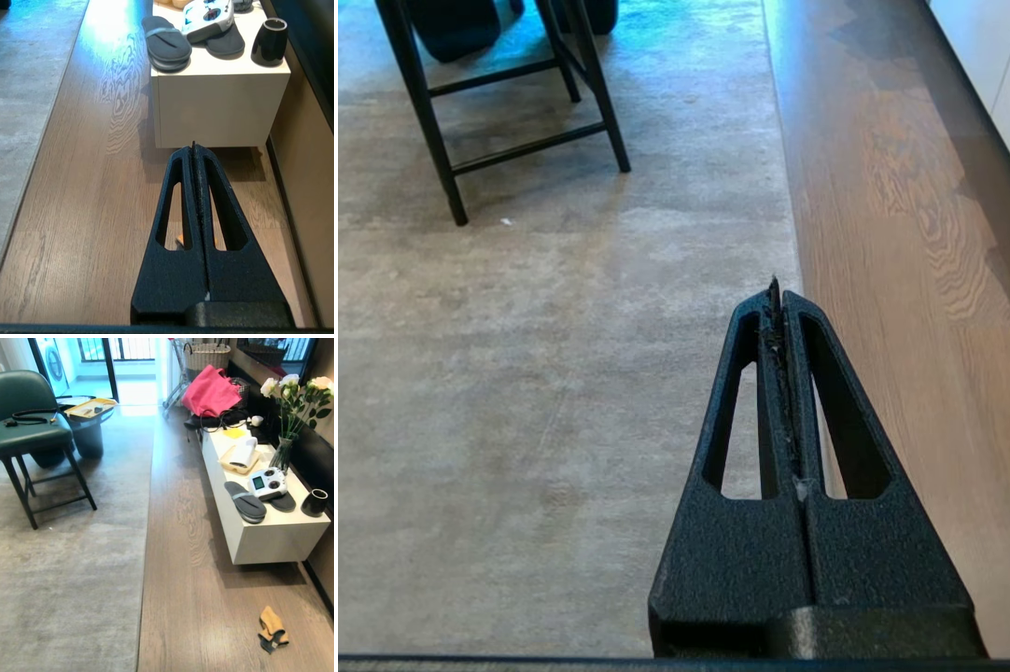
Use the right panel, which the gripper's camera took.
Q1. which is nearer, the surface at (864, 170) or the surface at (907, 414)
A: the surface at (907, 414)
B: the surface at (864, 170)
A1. A: the surface at (907, 414)

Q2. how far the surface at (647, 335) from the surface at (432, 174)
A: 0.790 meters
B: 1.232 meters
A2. A: 0.790 meters

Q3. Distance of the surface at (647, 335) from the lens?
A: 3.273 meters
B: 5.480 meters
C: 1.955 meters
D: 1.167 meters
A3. D: 1.167 meters

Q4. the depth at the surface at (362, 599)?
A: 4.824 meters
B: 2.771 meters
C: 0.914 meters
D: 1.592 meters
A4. C: 0.914 meters

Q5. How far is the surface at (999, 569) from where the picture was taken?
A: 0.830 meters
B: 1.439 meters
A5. A: 0.830 meters

